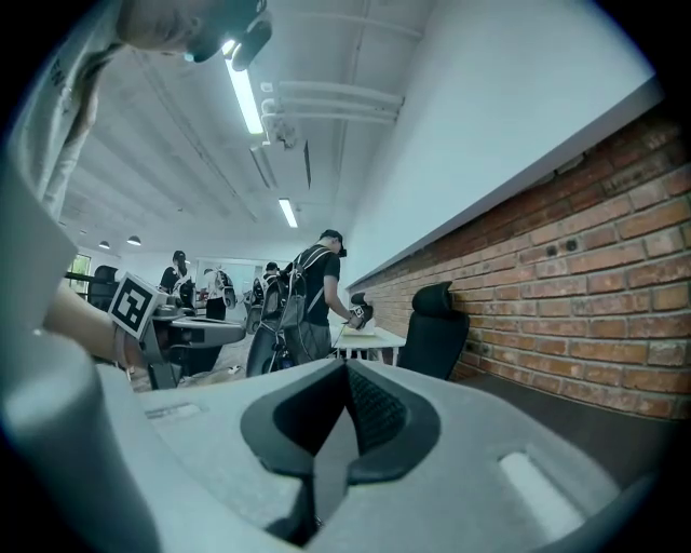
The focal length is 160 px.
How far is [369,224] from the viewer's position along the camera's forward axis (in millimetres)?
2190

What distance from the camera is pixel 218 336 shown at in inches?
7.27

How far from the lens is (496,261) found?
54.0 cm

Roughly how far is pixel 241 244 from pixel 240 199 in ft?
4.77

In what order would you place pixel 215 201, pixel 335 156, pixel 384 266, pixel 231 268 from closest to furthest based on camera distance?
pixel 384 266, pixel 335 156, pixel 215 201, pixel 231 268

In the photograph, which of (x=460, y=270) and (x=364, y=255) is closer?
(x=460, y=270)

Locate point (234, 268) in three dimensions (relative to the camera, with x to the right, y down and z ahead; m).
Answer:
(-3.384, -0.267, 4.349)

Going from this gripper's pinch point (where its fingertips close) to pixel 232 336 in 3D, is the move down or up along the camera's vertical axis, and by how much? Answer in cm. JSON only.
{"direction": "down", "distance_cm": 3.2}

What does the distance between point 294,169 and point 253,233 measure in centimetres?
324.0

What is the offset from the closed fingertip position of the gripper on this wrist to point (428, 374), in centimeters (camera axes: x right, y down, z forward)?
(38.4, 40.0, 54.5)

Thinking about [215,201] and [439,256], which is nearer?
[439,256]

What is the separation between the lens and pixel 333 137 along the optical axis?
1.92m

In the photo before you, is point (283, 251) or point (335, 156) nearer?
point (335, 156)

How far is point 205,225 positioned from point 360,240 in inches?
197.42

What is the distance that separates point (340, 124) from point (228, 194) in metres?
3.34

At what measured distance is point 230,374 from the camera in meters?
1.70

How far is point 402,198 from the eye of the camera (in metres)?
1.19

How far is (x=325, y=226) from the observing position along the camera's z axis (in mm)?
4545

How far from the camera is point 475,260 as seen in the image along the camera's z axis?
654 millimetres

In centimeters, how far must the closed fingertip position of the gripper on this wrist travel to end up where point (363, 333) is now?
143.3

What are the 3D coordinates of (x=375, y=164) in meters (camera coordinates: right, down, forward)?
(0.388, -1.566, 1.993)

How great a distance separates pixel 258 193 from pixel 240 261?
2.15 meters

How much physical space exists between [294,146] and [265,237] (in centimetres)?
341.8

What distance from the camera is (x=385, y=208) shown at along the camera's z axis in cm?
155.2

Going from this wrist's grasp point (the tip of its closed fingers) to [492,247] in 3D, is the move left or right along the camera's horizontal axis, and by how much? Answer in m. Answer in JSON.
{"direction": "right", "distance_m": 0.629}

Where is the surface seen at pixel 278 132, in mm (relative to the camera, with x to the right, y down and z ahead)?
(-804, -1684, 1441)

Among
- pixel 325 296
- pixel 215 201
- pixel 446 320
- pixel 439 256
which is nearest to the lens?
pixel 446 320
